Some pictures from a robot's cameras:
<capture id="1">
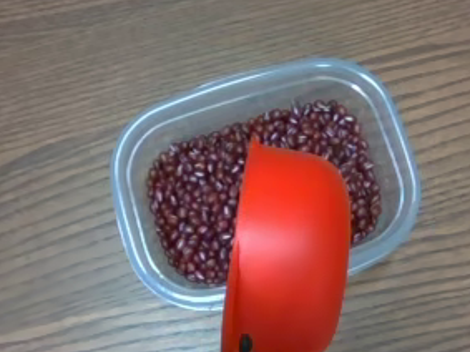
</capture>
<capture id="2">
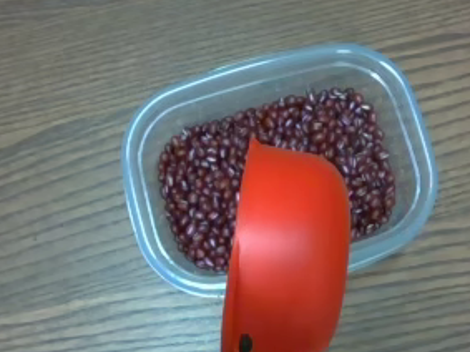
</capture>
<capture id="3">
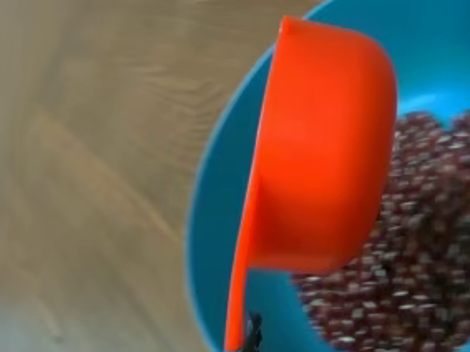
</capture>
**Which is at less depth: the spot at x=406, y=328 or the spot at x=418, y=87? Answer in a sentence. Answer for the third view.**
The nearer one is the spot at x=406, y=328.

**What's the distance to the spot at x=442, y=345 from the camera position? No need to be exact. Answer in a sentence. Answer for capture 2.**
I'd say 324 mm.

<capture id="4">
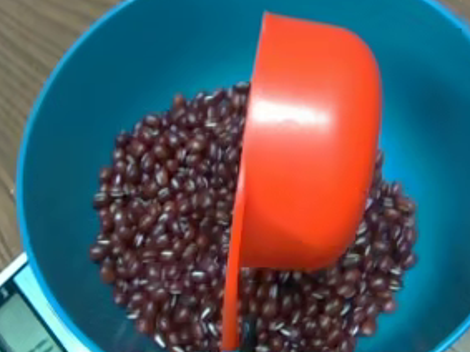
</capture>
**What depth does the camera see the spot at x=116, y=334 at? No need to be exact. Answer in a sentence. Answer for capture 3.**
The depth is 452 mm.

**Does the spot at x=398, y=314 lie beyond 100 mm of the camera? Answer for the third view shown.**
Yes.

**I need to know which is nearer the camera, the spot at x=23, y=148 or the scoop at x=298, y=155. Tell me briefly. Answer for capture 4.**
Closer: the scoop at x=298, y=155

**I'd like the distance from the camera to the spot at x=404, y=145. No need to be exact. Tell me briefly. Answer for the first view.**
Maybe 284 mm.

